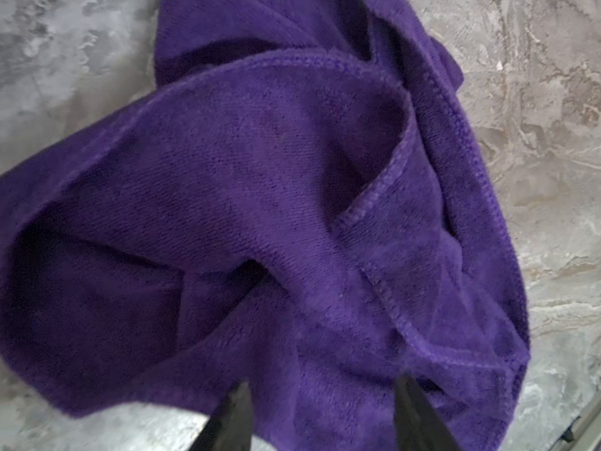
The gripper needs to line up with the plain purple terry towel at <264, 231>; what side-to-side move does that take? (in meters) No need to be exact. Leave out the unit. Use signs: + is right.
-0.02
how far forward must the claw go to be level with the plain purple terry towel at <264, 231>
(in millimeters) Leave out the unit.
42
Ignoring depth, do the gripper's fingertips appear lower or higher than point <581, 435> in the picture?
higher
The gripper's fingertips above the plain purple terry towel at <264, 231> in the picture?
no
